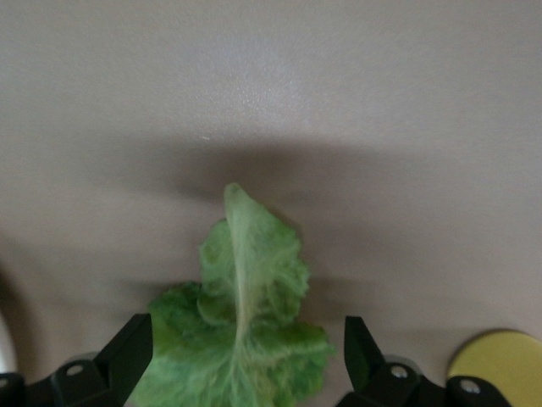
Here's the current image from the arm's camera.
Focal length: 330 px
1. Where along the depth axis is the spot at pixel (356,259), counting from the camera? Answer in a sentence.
Its depth is about 18.5 cm.
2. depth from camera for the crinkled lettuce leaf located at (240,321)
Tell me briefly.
Estimated at 17.6 cm.
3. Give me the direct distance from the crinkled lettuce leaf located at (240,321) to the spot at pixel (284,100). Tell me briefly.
Best guess: 11.8 cm.
